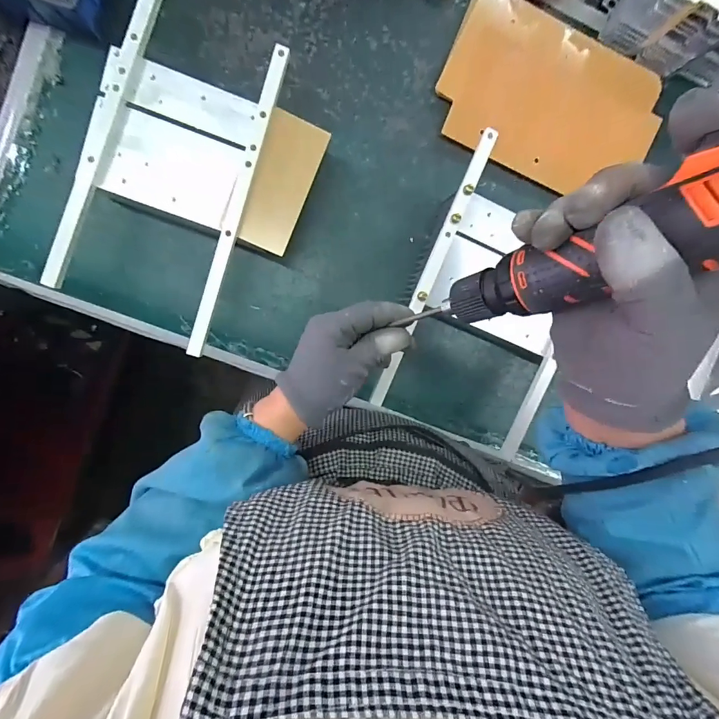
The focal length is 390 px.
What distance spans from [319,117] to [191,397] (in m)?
0.972

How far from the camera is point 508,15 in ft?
1.353

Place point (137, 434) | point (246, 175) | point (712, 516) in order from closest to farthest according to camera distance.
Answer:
point (712, 516) < point (246, 175) < point (137, 434)

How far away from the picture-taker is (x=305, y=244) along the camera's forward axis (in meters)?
0.433

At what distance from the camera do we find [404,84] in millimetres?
428

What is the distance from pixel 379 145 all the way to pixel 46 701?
0.486 m

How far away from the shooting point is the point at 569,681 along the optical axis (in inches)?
6.48

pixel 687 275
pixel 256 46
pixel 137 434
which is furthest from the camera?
pixel 137 434

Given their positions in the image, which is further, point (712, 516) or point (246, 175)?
point (246, 175)

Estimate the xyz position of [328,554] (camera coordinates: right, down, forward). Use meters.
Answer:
(-0.015, 0.097, 0.195)

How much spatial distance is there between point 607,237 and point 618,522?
0.192 m

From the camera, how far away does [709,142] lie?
0.537 feet

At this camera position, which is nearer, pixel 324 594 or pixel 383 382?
pixel 324 594

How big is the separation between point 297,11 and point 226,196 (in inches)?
8.85

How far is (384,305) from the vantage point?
33.0cm

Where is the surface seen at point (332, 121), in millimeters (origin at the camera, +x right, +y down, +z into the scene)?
(-29, -257, 423)

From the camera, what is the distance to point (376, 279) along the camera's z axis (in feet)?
1.474

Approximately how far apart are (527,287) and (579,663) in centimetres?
17.8

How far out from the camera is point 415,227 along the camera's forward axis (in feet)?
1.457

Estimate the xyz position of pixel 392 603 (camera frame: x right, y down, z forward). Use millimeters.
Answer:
(15, 110, 177)

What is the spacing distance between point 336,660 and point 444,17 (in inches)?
22.09

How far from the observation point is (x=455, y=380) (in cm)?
47.0
